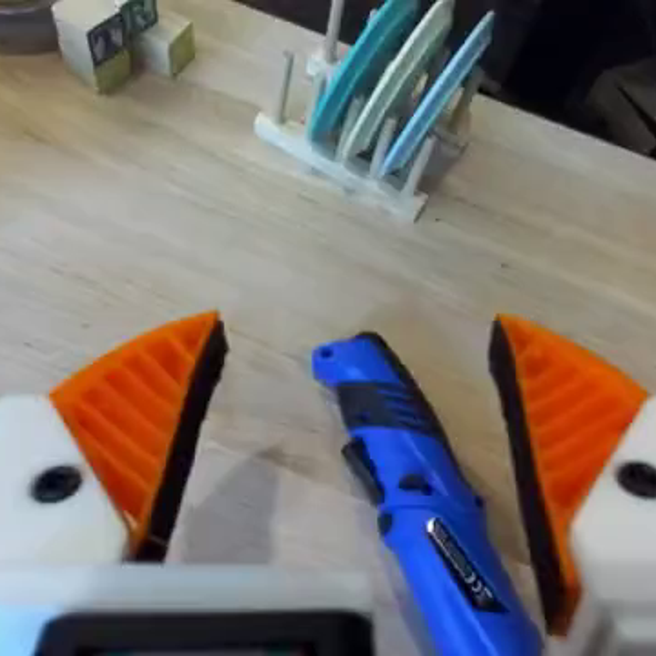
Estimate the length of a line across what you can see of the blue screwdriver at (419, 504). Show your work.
True size: about 5.0 cm
Opposite edges: (378, 522), (468, 484)
Apparent size = sqrt((468 - 378)^2 + (522 - 484)^2) = 98 px
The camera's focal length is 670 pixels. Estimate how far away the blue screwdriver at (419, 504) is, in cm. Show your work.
Depth = focal length * true size / apparent size = 670 * 5.0 / 98 = 34.2 cm
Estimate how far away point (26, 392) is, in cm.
36.5
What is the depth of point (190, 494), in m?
0.35
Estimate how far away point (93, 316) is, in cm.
38.9
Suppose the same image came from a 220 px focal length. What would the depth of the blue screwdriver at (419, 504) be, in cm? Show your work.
Depth = focal length * true size / apparent size = 220 * 5.0 / 98 = 11.2 cm
